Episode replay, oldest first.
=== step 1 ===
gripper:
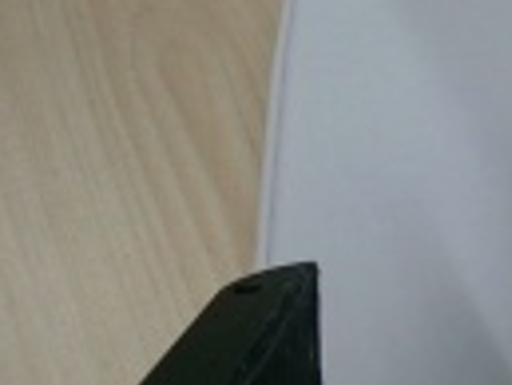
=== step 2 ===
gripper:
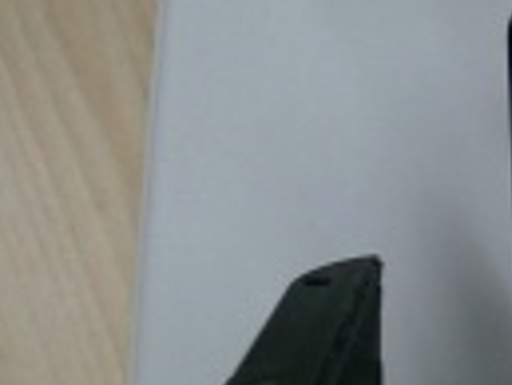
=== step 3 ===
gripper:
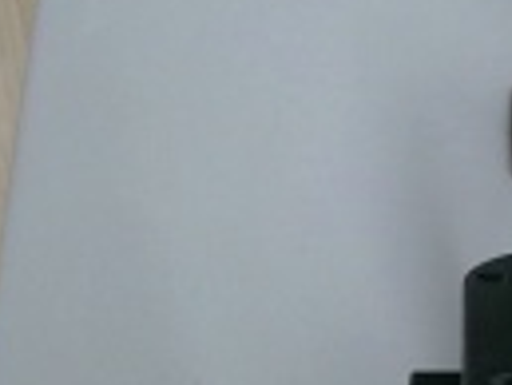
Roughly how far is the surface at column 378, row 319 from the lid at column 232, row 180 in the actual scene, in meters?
0.032 m
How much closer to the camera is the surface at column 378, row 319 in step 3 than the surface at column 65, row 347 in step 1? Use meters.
0.073 m
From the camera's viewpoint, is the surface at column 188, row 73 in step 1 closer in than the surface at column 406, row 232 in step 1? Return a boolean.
false
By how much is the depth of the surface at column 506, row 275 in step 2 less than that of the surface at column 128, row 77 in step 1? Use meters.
0.079 m
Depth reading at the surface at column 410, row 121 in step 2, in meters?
0.162 m
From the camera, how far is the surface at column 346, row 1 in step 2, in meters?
0.172 m
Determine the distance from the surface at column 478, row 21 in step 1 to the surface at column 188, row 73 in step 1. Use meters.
0.076 m
